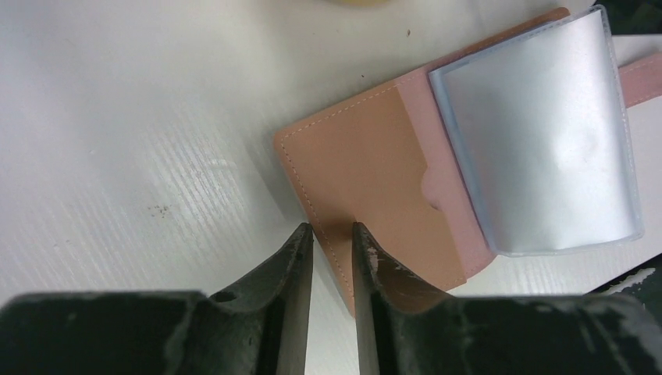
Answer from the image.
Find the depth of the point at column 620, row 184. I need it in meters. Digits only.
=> 0.14
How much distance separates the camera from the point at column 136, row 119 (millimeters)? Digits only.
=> 138
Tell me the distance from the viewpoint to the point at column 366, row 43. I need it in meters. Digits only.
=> 0.15
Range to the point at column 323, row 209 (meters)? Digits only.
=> 0.15
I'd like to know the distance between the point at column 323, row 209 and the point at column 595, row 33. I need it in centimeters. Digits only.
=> 13
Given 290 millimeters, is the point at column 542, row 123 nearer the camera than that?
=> Yes.
